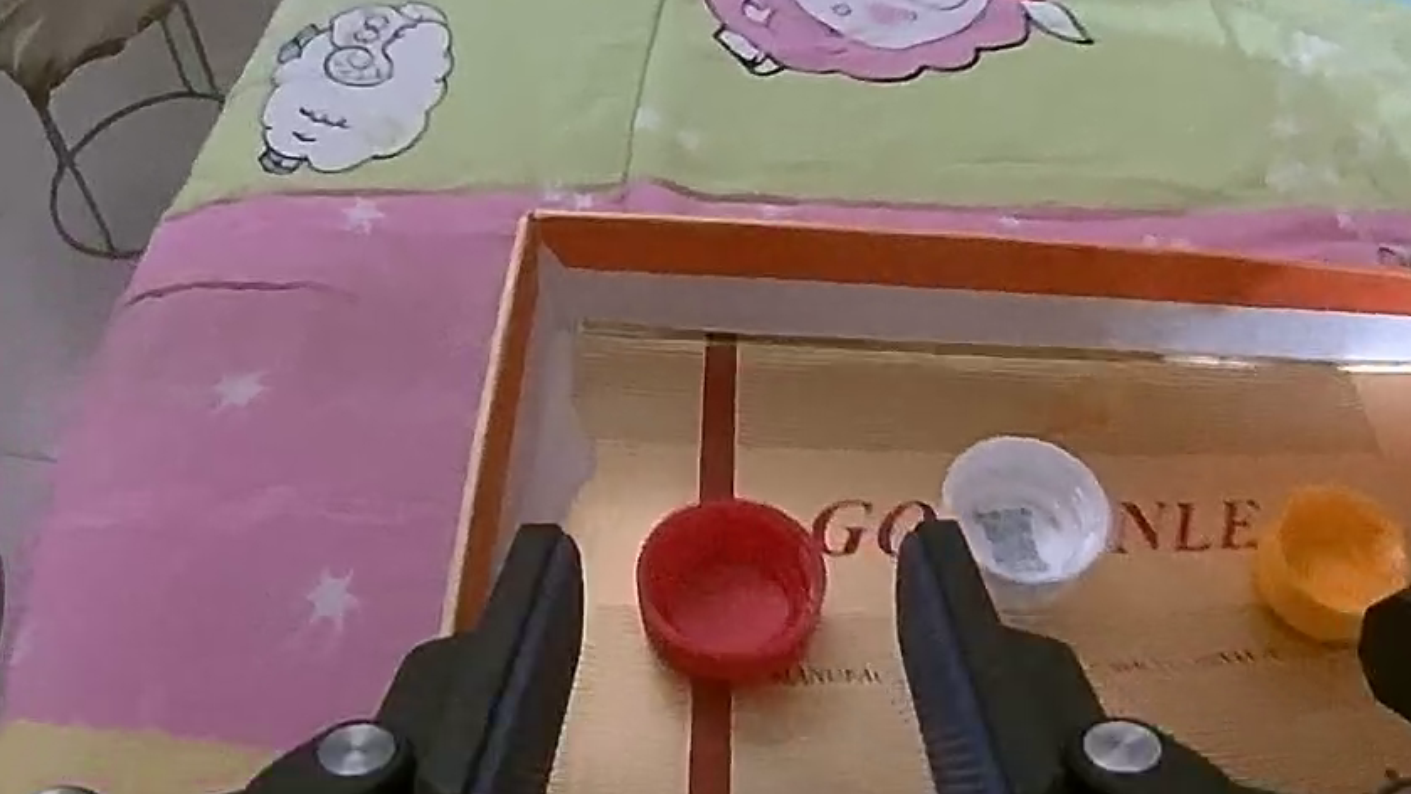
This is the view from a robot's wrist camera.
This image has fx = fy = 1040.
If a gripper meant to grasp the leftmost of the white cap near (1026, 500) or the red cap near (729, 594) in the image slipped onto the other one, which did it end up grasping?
the white cap
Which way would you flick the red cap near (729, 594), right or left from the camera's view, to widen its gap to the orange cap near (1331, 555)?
left
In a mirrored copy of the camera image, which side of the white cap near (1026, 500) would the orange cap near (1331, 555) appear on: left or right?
left
